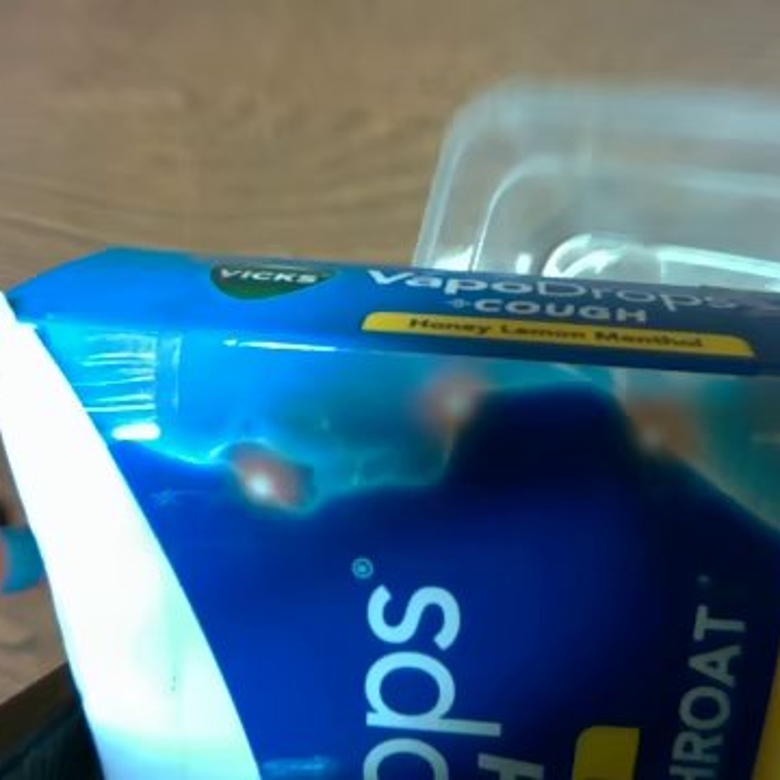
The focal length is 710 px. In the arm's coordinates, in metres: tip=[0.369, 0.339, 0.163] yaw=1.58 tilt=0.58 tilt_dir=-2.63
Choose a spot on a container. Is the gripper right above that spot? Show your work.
Container: at (633, 185)
Spot straight below the gripper: (445, 645)
Offset right in the picture ≈ 0.017 m
Offset up in the picture ≈ 0.124 m
Picture right, in the arm's axes = (cos(yaw), sin(yaw)) = (cos(1.58), sin(1.58)) = (-0.009, 1.000)
Picture up, in the arm's axes = (-sin(yaw), cos(yaw)) = (-1.000, -0.009)
Move = offset right × picture right + offset up × picture up = 0.017 × (-0.009, 1.000) + 0.124 × (-1.000, -0.009) = (-0.124, 0.016) m
Goal = tip + move = (0.369, 0.339) + (-0.124, 0.016) = (0.245, 0.355) m
Distance to move = √((-0.124)² + 0.016²) = 0.125 m
Lined up (within 0.02 m)? 0.125 ≥ 0.02, so no
